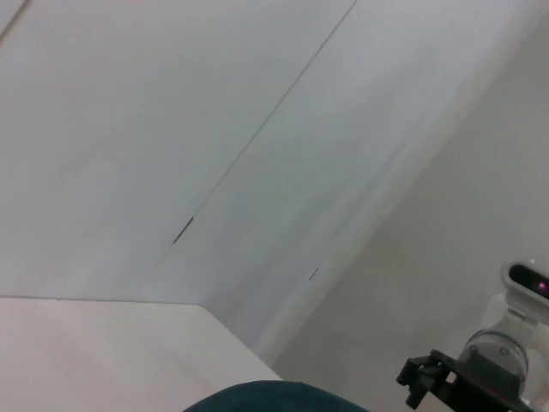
closest to cam between pixel (x=431, y=307) and pixel (x=135, y=269)? Pixel (x=135, y=269)
What margin of depth does pixel (x=438, y=263) have over pixel (x=340, y=221), in m? 0.32 metres
Check if pixel (x=59, y=39) is closer to camera than pixel (x=371, y=301). Yes
